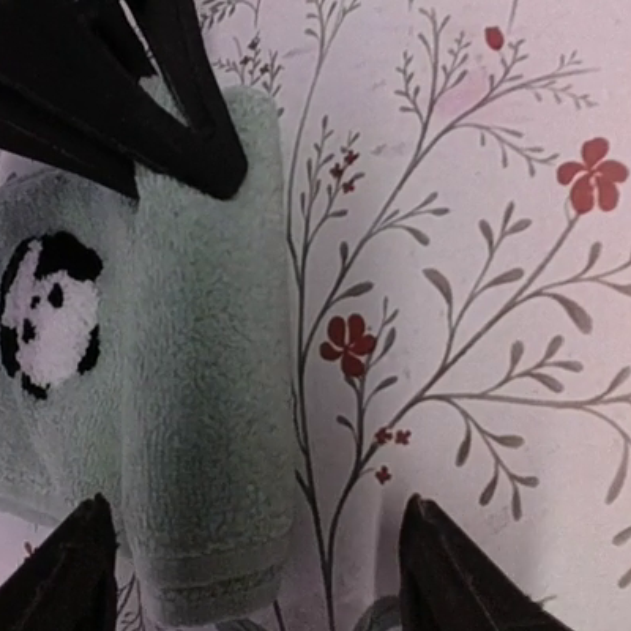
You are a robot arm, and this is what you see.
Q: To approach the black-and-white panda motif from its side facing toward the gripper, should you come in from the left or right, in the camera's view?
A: right
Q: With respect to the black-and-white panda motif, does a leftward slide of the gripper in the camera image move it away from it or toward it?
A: toward it
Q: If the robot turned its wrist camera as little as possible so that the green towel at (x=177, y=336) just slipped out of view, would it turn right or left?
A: right
